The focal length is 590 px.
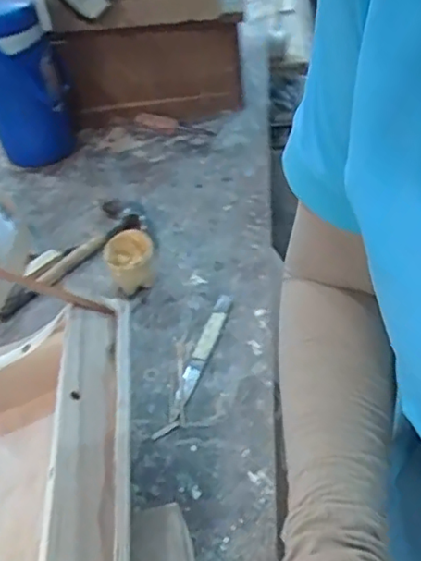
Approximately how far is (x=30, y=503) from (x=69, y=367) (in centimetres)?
12.2

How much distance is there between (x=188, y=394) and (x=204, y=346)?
0.204 feet

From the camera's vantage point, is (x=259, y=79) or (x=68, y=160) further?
(x=259, y=79)

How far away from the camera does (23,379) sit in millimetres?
554

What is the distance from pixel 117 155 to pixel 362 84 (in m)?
0.768

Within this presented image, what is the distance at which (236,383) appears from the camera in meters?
0.584

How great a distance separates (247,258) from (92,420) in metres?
0.350

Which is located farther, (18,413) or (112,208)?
(112,208)

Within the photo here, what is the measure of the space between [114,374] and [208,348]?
166 mm

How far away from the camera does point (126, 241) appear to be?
0.701 meters

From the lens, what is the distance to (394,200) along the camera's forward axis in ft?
0.747

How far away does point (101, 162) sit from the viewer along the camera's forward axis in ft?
3.103

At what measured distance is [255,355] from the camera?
23.88 inches

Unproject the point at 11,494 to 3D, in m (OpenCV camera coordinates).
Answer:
(-0.167, 0.181, 0.494)

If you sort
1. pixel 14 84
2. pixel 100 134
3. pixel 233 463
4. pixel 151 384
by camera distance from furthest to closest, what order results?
pixel 100 134
pixel 14 84
pixel 151 384
pixel 233 463

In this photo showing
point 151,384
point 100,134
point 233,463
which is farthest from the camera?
point 100,134

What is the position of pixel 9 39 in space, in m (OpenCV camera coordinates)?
(-0.287, -0.345, 0.848)

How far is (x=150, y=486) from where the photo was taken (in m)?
0.508

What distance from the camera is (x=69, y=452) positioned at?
15.78 inches

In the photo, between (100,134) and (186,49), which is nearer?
(186,49)

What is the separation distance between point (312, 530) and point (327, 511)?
0.011 metres

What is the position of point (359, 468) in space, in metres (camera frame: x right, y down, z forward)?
(0.073, 0.092, 0.284)

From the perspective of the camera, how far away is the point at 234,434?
540mm
